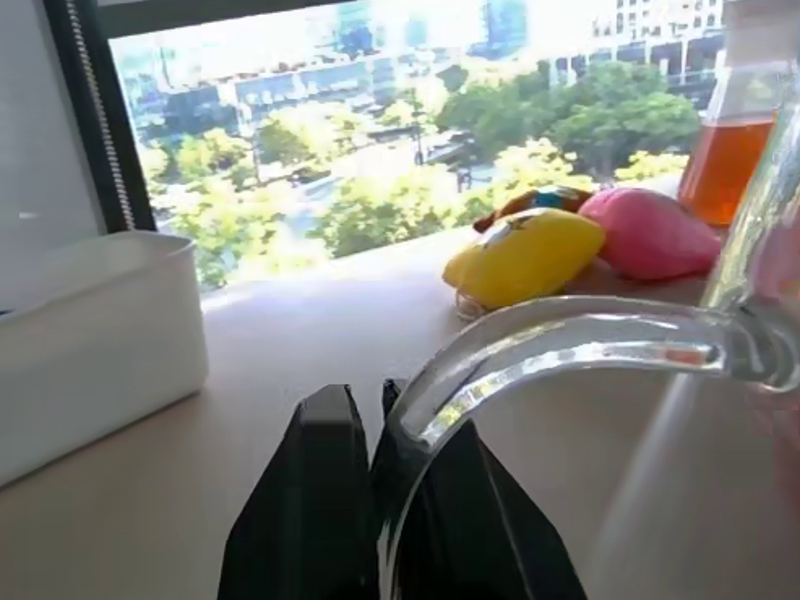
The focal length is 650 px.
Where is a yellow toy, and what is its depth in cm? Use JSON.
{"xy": [537, 248], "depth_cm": 43.9}
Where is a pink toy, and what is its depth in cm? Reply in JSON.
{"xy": [656, 240], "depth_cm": 43.6}
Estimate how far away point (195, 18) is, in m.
0.67
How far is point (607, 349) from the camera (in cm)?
7.5
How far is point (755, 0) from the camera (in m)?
0.45
